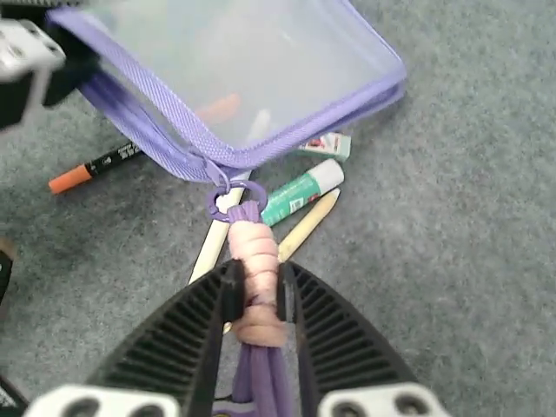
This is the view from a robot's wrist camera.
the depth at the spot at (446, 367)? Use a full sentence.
From the viewpoint of this photo, the spot at (446, 367) is 11.0 inches away.
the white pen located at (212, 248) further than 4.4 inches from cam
Yes
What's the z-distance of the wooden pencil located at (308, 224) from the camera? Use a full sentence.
Along the camera's viewing axis, the wooden pencil located at (308, 224) is 10.8 inches out.
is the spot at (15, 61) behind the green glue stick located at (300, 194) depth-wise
No
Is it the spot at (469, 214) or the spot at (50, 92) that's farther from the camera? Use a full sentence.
Given the spot at (469, 214) and the spot at (50, 92), the farther one from the lens is the spot at (469, 214).
